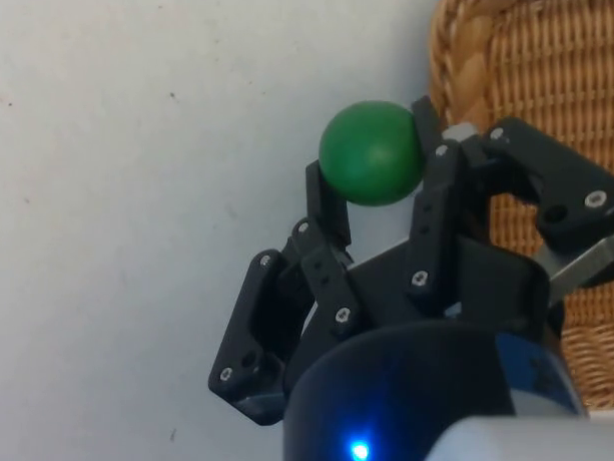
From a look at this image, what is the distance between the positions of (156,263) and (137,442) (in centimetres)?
20.5

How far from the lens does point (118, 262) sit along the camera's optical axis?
16.95 inches

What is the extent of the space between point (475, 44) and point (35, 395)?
1.426ft

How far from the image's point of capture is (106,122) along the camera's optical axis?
371 mm

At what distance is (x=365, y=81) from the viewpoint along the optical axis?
0.354m

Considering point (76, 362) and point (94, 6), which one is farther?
point (76, 362)

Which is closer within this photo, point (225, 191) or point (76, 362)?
point (225, 191)

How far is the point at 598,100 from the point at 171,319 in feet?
1.051

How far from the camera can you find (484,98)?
343 mm

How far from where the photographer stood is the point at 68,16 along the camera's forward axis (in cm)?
33.7

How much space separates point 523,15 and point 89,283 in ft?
1.085

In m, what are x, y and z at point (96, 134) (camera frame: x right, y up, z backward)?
(-0.129, 0.059, -0.376)

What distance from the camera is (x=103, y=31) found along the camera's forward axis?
0.341 metres

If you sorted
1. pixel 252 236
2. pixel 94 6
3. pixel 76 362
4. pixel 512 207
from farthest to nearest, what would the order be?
pixel 76 362
pixel 252 236
pixel 512 207
pixel 94 6

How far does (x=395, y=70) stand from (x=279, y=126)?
0.075 metres

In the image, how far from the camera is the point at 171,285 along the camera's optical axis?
441mm

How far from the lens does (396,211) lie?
0.403 m

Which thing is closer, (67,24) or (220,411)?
(67,24)

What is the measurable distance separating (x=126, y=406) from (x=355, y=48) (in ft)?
1.156

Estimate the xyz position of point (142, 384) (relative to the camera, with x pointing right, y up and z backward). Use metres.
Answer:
(-0.135, -0.126, -0.500)

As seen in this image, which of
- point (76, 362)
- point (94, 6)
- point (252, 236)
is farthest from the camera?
point (76, 362)

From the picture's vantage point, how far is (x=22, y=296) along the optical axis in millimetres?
449

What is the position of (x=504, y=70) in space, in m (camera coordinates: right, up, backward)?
(0.107, 0.087, -0.335)
